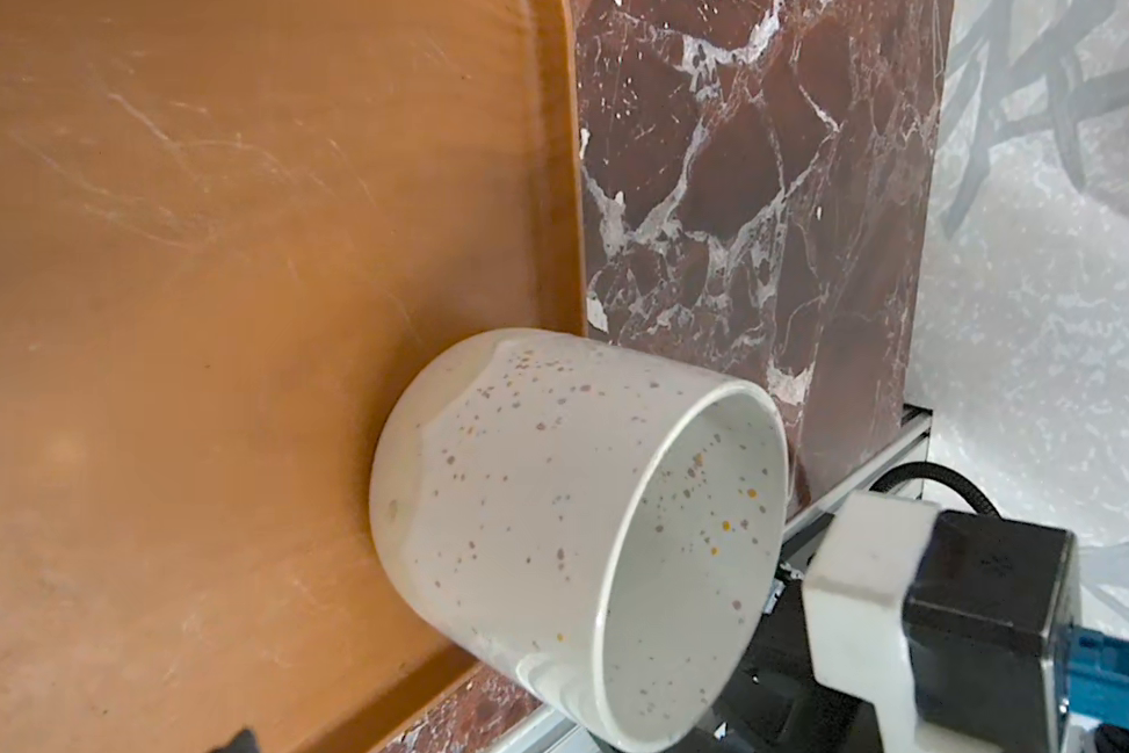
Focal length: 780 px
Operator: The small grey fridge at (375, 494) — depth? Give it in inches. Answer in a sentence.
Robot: I don't see a small grey fridge.
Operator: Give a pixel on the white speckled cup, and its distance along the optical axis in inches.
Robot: (537, 518), 6.7 inches
